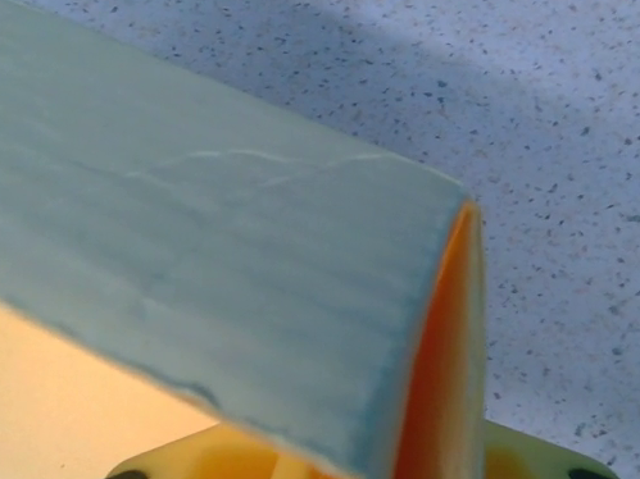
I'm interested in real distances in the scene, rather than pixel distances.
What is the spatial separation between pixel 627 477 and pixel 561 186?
12.3 cm

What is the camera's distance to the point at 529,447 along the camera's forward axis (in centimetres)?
6.8

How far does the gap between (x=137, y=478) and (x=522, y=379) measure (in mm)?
177

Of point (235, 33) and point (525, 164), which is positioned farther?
point (235, 33)

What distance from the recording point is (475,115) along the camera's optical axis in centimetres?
23.6

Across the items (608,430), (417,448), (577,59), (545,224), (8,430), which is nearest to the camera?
(417,448)

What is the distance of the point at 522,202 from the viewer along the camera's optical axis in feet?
0.73

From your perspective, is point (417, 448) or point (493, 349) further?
point (493, 349)

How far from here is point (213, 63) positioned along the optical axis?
25.1cm

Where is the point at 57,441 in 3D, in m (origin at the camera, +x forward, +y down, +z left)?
(0.155, 0.061, 0.079)

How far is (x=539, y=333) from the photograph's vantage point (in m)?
0.21

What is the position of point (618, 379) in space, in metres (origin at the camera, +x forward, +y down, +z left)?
(0.200, 0.058, -0.123)

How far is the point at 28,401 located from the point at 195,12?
7.80 inches

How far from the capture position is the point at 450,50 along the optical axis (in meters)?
0.25

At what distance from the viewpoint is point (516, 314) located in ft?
0.69

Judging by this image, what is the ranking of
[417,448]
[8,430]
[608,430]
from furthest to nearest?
[608,430], [8,430], [417,448]

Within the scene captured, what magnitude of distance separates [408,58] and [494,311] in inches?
5.13

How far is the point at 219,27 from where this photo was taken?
0.842 ft

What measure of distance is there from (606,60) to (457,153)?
0.307 feet

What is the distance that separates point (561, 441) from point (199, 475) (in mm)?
176

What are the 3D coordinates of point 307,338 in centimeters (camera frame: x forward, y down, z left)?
(5.2, 1.0, 0.1)

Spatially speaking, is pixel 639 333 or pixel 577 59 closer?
pixel 639 333

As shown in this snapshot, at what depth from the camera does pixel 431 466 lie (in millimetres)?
65
